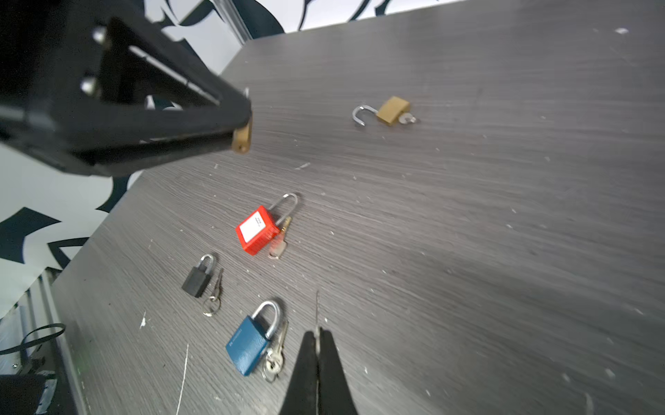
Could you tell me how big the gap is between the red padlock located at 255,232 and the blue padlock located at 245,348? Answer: Around 66 mm
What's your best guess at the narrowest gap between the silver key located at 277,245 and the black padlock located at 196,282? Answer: Around 78 mm
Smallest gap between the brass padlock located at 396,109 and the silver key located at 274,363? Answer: Around 235 mm
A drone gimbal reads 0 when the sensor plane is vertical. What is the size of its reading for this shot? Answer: Around 53°
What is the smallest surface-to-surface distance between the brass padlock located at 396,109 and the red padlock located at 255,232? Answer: Around 123 mm
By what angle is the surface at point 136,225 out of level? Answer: Around 0°
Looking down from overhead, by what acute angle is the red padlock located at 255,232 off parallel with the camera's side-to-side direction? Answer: Around 35°
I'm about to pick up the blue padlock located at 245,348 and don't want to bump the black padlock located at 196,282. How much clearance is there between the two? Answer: Around 86 mm
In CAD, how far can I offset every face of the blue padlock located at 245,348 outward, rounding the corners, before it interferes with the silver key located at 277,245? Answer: Around 52 mm
